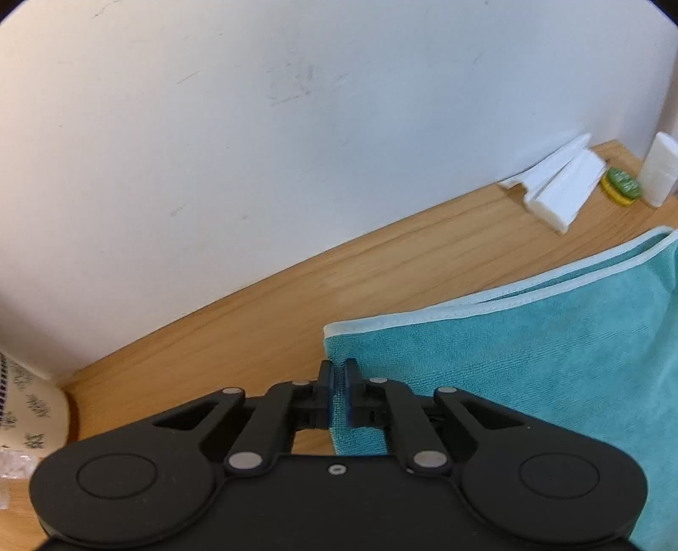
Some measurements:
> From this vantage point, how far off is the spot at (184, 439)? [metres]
0.06 m.
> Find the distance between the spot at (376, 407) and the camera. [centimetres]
9 cm.
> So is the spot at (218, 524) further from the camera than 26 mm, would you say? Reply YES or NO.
YES.
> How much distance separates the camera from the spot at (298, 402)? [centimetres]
9 cm.
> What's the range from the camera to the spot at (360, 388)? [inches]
4 in.
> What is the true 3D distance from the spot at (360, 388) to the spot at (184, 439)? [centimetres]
6 cm.
